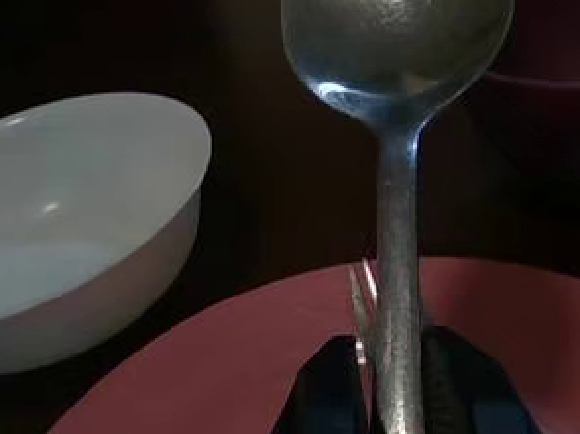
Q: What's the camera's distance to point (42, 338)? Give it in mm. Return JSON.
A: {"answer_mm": 253}
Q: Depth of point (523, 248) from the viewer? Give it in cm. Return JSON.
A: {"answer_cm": 27.4}
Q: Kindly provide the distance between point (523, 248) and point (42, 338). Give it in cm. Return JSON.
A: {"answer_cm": 16.2}
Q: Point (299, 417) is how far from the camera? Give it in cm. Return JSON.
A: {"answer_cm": 8.4}
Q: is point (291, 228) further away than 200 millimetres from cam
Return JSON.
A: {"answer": true}
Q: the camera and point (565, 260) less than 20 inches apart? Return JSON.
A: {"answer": true}
